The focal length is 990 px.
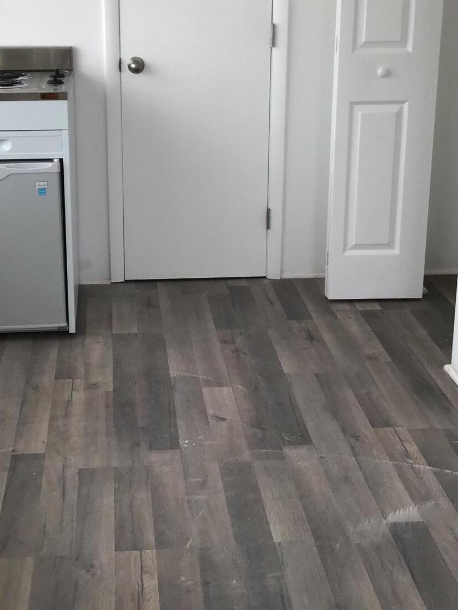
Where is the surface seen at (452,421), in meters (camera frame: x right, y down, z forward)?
(0.72, 0.38, 3.29)

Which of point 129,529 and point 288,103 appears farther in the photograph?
point 288,103

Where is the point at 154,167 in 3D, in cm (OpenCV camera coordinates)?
(-32, -60, 427)

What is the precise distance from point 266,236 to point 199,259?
319 millimetres

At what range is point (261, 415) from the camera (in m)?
3.31

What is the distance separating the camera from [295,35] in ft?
13.6

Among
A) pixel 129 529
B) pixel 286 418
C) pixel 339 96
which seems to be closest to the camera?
pixel 129 529

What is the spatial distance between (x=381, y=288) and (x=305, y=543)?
6.00 feet

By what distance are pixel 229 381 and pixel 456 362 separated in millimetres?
815

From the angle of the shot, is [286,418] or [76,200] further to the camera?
[76,200]

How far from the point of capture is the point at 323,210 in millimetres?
4440

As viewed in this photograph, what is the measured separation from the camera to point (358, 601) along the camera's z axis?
2460 millimetres

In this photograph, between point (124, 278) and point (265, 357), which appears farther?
point (124, 278)

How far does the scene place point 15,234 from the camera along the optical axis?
3.67 metres

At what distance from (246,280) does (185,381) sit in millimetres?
1044

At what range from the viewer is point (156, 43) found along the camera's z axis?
13.4ft

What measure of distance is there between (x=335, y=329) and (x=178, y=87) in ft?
3.99

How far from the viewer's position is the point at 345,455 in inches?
121

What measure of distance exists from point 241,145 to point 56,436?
169 cm

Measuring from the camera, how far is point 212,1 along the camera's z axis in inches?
159

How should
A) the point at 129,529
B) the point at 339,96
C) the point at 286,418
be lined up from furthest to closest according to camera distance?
1. the point at 339,96
2. the point at 286,418
3. the point at 129,529

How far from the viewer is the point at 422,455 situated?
3.09m

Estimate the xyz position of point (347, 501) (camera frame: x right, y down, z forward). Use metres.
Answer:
(0.33, 0.55, 2.85)
